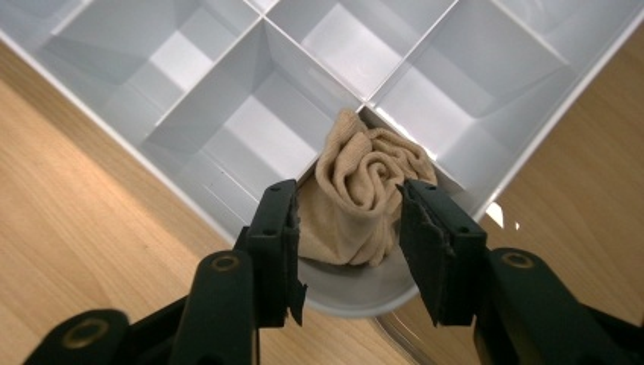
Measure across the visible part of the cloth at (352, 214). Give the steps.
True size: about 6.3 cm
Opposite edges: (329, 261), (394, 134)
Size in pixels = sqrt((394 - 329)^2 + (261 - 134)^2) = 143 px
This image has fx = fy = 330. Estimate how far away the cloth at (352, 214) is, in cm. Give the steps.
Depth = focal length * true size / size in pixels = 330 * 6.3 / 143 = 14.5 cm
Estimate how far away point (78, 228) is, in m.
0.194
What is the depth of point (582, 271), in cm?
19.8
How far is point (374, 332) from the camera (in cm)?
19.5
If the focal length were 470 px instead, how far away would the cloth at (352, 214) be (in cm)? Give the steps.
Depth = focal length * true size / size in pixels = 470 * 6.3 / 143 = 20.7 cm
